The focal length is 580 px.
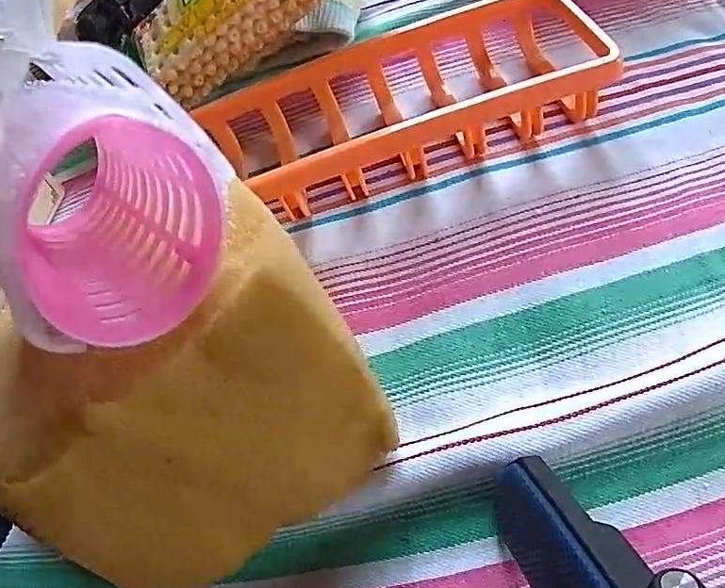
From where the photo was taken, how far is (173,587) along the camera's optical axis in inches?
3.95

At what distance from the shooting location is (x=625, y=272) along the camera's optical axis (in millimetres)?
133

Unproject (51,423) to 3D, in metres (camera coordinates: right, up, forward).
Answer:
(-0.049, -0.021, 0.081)

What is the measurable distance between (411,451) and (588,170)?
0.297 ft

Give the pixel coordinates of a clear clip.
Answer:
(106, 231)

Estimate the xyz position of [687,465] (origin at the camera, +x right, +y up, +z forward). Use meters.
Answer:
(0.071, -0.036, 0.106)

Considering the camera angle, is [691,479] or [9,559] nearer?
[691,479]

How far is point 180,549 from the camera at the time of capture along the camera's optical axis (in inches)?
3.82

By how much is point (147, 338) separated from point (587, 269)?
10.7cm

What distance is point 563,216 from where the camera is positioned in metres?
0.146

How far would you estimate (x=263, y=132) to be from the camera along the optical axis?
0.633 ft

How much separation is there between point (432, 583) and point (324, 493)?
31mm

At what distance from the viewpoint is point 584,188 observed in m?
0.149

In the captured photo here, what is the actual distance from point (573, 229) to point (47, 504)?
0.439ft

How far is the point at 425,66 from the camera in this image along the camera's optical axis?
0.178 metres

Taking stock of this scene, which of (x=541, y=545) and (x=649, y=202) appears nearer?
(x=541, y=545)

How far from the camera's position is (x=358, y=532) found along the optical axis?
0.118 meters

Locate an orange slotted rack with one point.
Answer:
(426, 99)

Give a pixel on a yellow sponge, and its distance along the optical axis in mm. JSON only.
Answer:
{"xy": [200, 438], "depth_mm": 89}

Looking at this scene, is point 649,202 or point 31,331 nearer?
point 31,331
